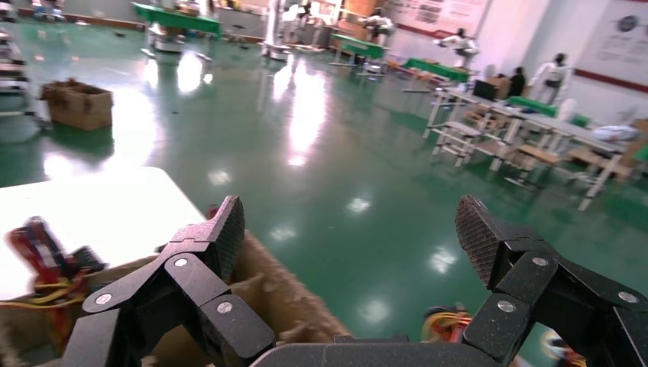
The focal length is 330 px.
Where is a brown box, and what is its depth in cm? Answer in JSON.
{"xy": [77, 103], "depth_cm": 257.5}
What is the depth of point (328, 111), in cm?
479.6
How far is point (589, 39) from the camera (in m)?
5.967
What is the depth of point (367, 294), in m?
1.925
